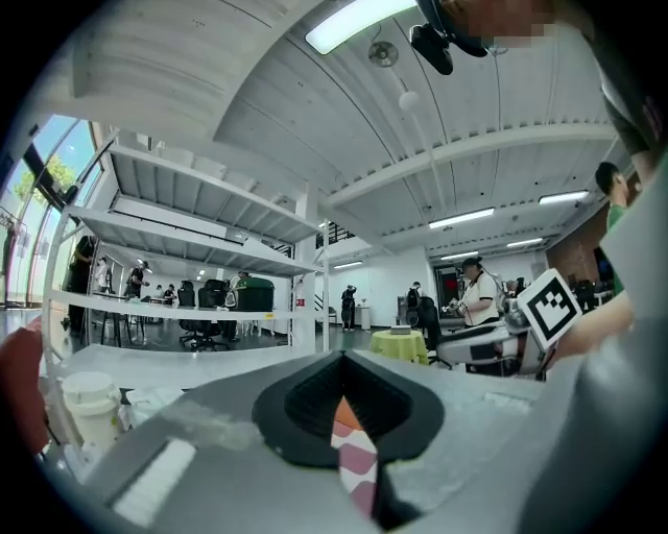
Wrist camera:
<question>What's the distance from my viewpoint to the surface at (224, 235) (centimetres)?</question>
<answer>About 555.6 cm</answer>
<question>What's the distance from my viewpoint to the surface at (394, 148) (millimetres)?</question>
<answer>About 1569 mm</answer>
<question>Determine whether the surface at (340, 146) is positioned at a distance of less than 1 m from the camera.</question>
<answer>No</answer>
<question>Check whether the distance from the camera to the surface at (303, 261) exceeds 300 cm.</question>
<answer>No</answer>
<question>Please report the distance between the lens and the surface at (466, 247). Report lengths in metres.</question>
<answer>About 4.034 m</answer>
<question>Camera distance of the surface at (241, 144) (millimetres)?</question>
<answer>About 1393 mm</answer>
